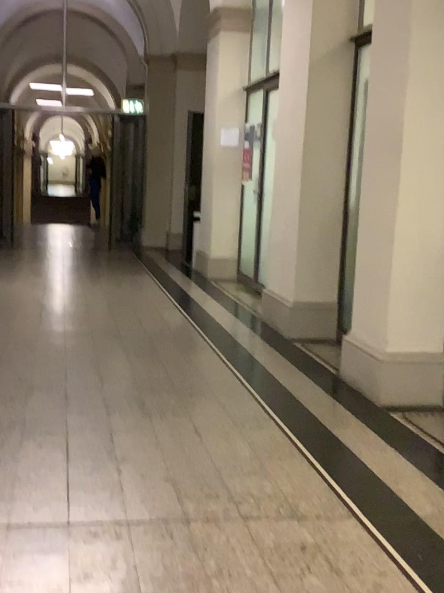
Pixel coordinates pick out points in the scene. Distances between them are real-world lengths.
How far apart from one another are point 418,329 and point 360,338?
0.38 meters

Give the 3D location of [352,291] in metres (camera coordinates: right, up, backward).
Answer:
(0.77, 0.03, -4.97)

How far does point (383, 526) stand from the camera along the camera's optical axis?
2908mm

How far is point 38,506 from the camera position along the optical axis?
9.41ft

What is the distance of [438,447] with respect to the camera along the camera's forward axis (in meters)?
3.81

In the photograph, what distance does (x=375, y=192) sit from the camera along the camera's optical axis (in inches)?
185

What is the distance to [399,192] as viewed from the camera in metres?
4.49

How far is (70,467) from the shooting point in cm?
326

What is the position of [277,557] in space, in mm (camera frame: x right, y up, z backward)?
(172, -809, -2619)

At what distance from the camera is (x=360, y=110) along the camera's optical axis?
4862 millimetres

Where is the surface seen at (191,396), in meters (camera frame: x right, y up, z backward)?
(-0.16, -0.53, -4.38)

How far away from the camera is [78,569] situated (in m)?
2.44

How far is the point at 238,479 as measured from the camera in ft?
10.7
